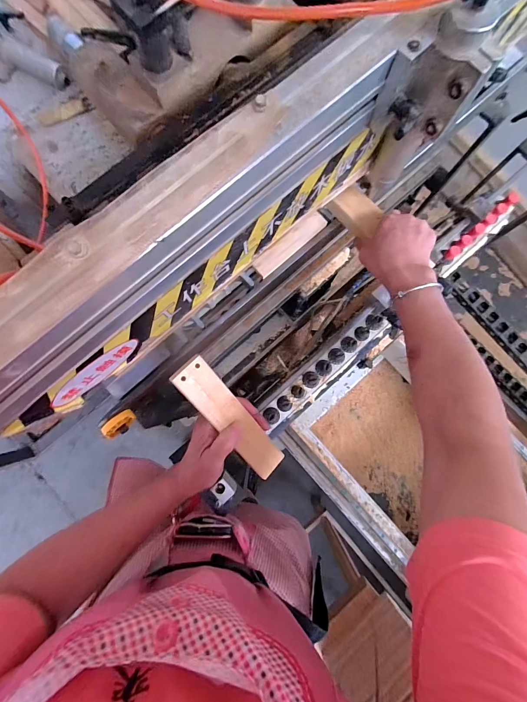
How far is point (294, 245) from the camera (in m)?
0.460
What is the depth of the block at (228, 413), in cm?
37.7
